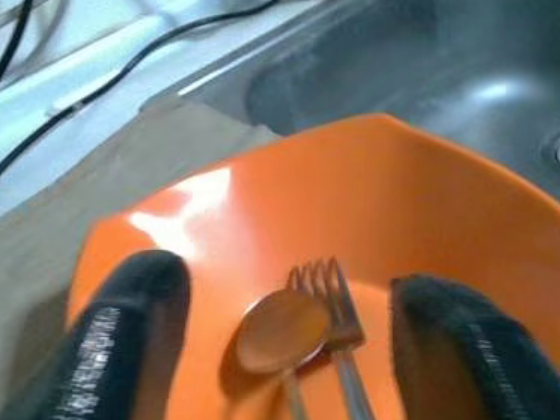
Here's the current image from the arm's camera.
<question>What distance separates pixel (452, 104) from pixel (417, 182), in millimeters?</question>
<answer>about 438 mm</answer>
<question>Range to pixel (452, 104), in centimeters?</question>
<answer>about 69.6 cm</answer>
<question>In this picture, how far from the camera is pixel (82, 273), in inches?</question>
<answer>about 10.0 in</answer>
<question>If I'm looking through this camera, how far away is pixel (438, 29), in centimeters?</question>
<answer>about 65.6 cm</answer>
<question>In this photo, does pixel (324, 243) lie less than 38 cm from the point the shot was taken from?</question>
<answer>yes</answer>
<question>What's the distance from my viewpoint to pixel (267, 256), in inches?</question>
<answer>about 11.9 in</answer>
